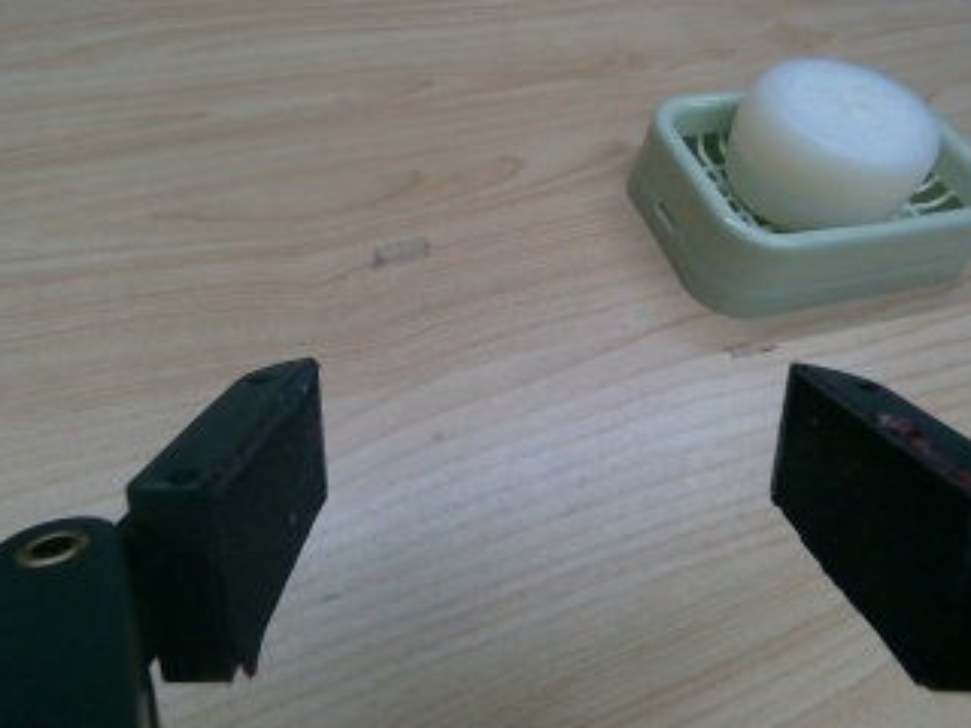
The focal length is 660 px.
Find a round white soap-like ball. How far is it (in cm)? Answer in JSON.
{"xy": [835, 134], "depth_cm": 21.4}
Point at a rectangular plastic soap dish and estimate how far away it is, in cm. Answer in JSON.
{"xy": [757, 268], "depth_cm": 21.6}
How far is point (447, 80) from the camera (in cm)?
30.0
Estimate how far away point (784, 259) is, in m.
0.212
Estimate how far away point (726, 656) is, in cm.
16.5
